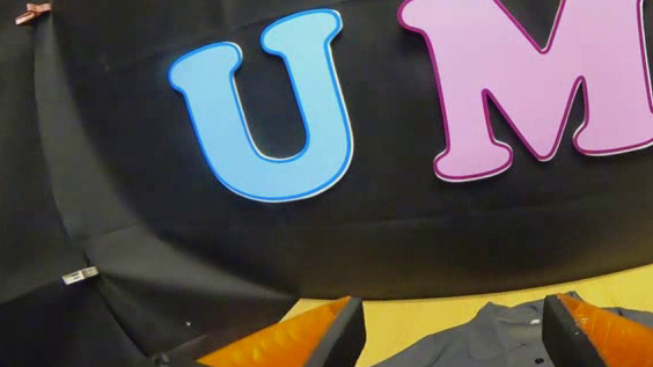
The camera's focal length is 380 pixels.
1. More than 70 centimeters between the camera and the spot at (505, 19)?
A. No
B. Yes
A
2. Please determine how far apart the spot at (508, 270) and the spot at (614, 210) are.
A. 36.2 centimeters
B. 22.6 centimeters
B
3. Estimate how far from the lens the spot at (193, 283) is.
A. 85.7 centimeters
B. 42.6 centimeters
A
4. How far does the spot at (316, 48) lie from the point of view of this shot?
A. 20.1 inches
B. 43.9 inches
A
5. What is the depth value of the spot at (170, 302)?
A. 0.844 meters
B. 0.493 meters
A
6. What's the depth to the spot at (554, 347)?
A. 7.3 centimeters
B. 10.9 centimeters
B
